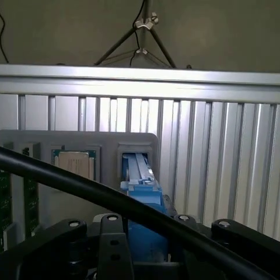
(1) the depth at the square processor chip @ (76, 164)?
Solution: approx. 27.2 cm
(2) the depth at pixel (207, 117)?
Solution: approx. 29.9 cm
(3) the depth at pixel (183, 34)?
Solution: approx. 114.9 cm
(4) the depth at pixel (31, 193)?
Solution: approx. 27.6 cm
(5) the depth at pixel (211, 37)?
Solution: approx. 115.7 cm
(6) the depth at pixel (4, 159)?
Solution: approx. 6.8 cm
